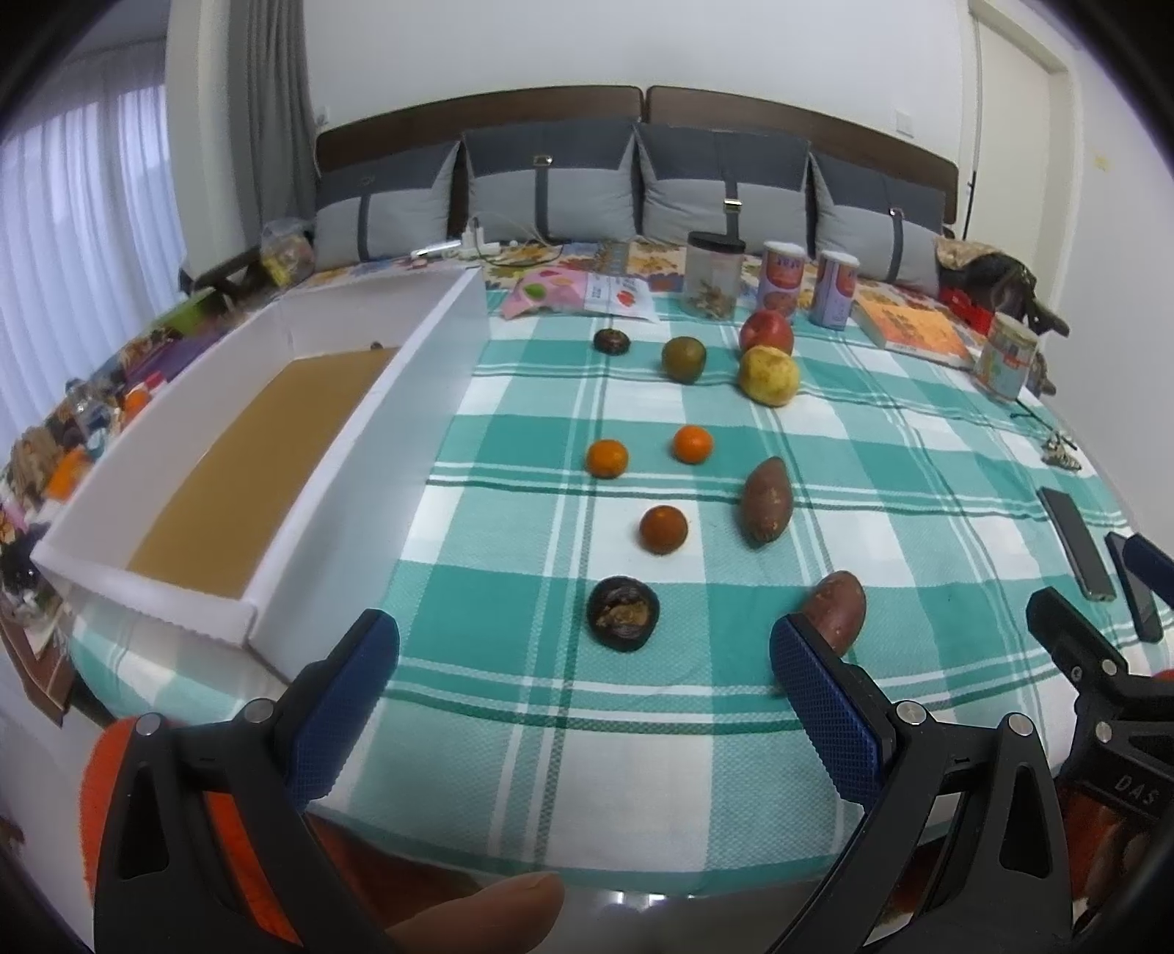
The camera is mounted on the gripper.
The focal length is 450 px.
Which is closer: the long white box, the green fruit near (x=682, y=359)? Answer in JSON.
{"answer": "long white box"}
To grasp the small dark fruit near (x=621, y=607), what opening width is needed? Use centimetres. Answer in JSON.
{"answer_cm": 4}
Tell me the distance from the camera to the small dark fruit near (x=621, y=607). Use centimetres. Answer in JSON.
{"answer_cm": 24}
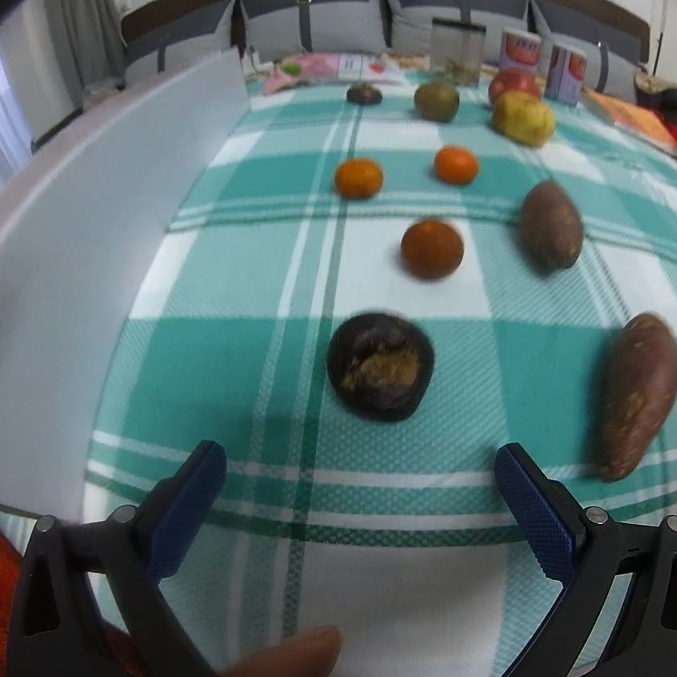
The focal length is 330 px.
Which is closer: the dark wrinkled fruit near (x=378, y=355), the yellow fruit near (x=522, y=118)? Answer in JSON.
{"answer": "dark wrinkled fruit"}
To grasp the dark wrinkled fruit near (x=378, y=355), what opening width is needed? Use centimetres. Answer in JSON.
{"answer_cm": 4}
